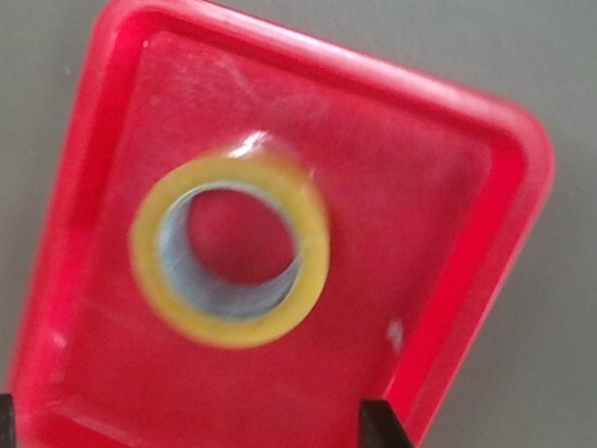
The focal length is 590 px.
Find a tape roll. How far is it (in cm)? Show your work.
Pixel: (224, 314)
Edges: (130, 248), (328, 248)
Size in the image = 328 - 130 = 198 px
Real size: about 11.3 cm
Distance = focal length * real size / size in the image = 590 * 11.3 / 198 = 33.7 cm
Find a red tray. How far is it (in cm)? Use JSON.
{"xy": [228, 439], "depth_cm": 41.4}
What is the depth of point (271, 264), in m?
0.378
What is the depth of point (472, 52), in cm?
32.6
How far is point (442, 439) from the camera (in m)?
0.384
